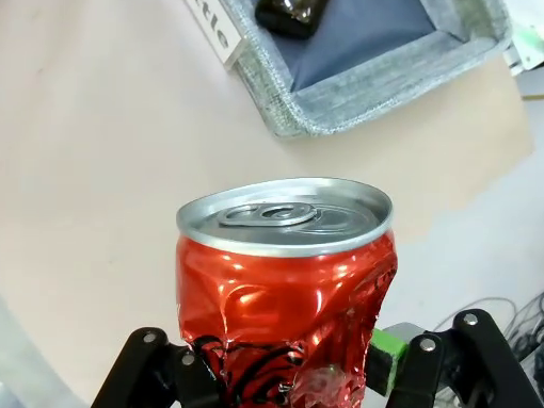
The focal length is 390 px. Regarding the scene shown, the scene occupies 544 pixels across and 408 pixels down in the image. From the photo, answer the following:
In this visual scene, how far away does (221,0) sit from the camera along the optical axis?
234mm

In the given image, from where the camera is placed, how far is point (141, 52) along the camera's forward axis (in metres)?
0.310

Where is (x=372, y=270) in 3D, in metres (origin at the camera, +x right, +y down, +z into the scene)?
(0.027, 0.018, 0.101)

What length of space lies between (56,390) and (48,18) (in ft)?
4.970

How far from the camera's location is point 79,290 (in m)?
0.339

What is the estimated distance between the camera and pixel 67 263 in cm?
33.3

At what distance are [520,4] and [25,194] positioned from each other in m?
0.688

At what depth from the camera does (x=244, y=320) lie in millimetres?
96

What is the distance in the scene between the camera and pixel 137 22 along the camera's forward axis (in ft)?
0.998

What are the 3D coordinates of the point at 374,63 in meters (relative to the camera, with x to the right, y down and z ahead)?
(0.094, -0.126, 0.326)

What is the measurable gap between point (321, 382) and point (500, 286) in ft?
5.415

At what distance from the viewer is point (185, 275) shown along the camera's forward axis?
0.352 feet

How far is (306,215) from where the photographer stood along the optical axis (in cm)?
11.3

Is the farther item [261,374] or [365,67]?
[365,67]

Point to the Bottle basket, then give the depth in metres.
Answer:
(351, 113), 0.260 metres

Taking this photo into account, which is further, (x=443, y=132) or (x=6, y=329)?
(x=6, y=329)

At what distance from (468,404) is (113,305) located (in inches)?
13.07
